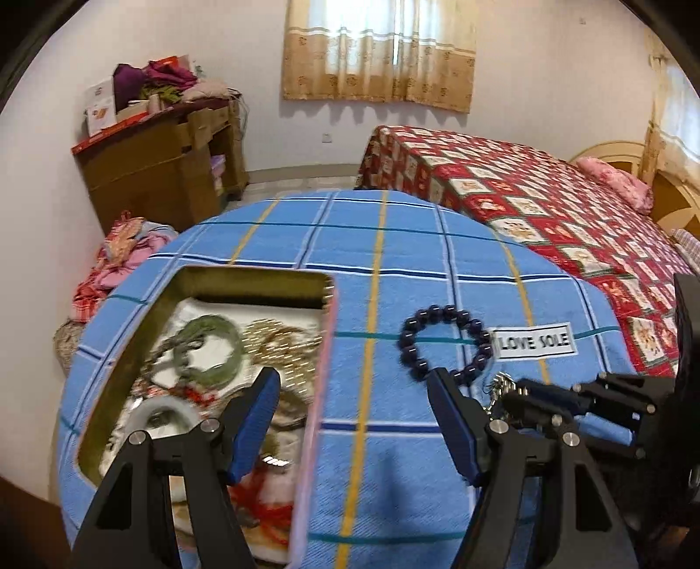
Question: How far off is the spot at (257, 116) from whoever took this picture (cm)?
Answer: Looks like 163.1 centimeters.

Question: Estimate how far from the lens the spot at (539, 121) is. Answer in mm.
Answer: About 1715 millimeters.

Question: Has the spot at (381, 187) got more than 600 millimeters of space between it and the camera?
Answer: Yep

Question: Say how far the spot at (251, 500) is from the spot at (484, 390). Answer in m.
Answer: Approximately 0.183 meters.

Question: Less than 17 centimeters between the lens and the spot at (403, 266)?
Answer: Nope

